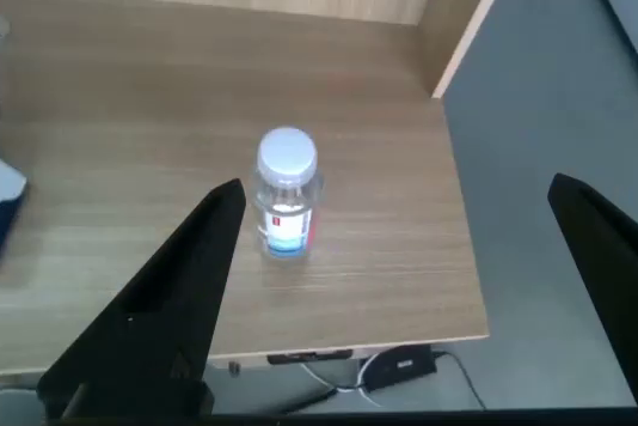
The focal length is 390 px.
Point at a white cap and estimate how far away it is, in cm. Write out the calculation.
Location: (287, 154)
Opposite edges: (286, 127), (286, 187)
Size in the image = 187 - 127 = 60 px
Physical size ≈ 4.7 cm
Depth = focal length * physical size / size in the image = 390 * 4.7 / 60 = 30.6 cm
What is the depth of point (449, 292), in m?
0.466
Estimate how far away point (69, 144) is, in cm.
42.9
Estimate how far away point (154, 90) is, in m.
0.474
